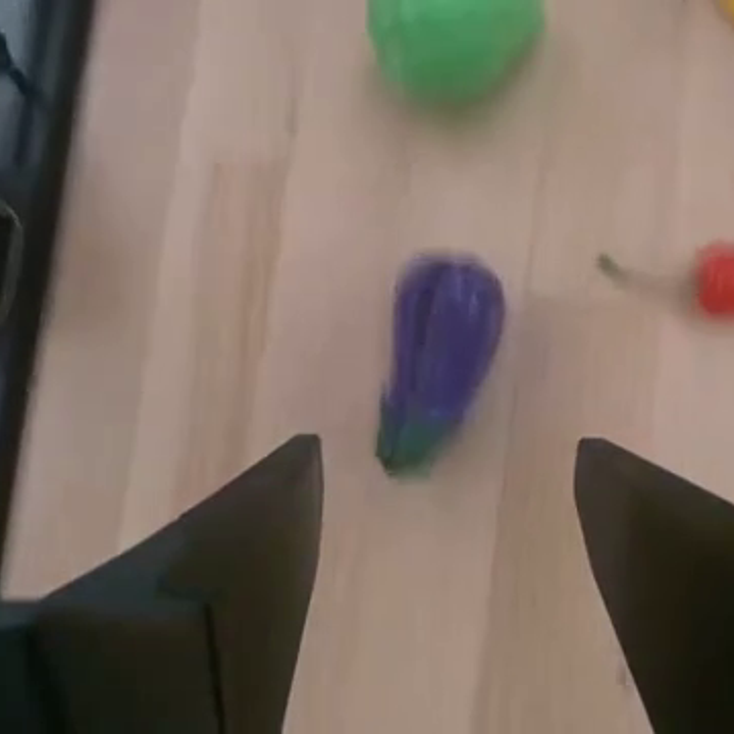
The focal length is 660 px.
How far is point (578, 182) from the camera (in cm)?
23.7
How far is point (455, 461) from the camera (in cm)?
23.5
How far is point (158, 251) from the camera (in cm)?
26.0
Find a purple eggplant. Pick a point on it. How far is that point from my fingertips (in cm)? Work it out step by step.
Where the fingertips would meet: pixel (458, 475), depth: about 10.9 cm
Purple eggplant: pixel (449, 308), depth: about 20.6 cm
Ahead = object depth - fingertip depth = 20.6 - 10.9 = 9.7 cm
Right of the fingertips: about 0.7 cm
Down from the fingertips: about -3.5 cm
Straight-line distance = sqrt(ahead^2 + right^2 + down^2) = sqrt(9.7^2 + 0.7^2 + (-3.5)^2) = 10.3 cm
